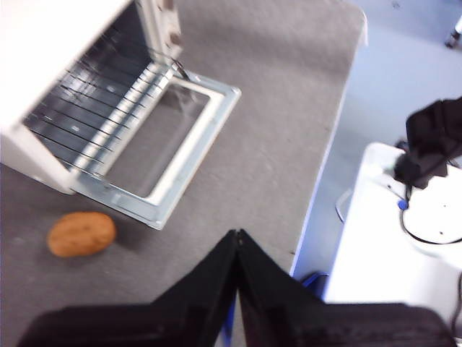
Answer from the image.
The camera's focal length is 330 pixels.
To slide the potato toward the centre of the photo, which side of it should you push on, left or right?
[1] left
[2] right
[1]
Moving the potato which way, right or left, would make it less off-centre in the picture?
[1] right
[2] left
[1]
